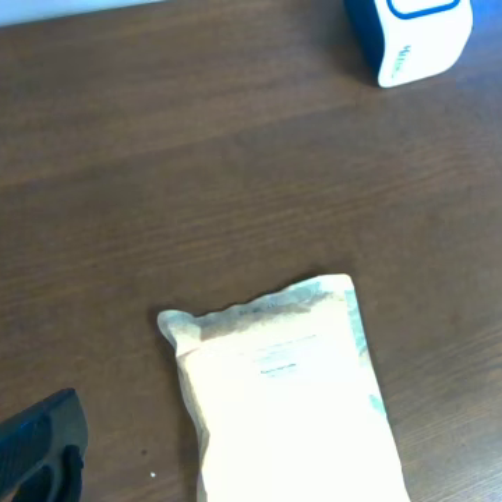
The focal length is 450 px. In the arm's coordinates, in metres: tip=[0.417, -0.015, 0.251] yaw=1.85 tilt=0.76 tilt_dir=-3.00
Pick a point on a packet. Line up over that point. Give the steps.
Packet: pixel (278, 378)
Where the gripper would land: (265, 395)
Gap right in the image ≈ 0.010 m
Gap up in the image ≈ 0.012 m
Image right, in the arm's axes = (cos(yaw), sin(yaw)) = (cos(1.85), sin(1.85)) = (-0.276, 0.961)
Image up, in the arm's axes = (-sin(yaw), cos(yaw)) = (-0.961, -0.276)
Move = gap right × image right + gap up × image up = 0.010 × (-0.276, 0.961) + 0.012 × (-0.961, -0.276) = (-0.014, 0.006) m
New position = tip + move = (0.417, -0.015) + (-0.014, 0.006) = (0.403, -0.009) m
Distance to move = √((-0.014)² + 0.006²) = 0.015 m
Lined up already (within 0.02 m)? 0.015 < 0.02, so yes
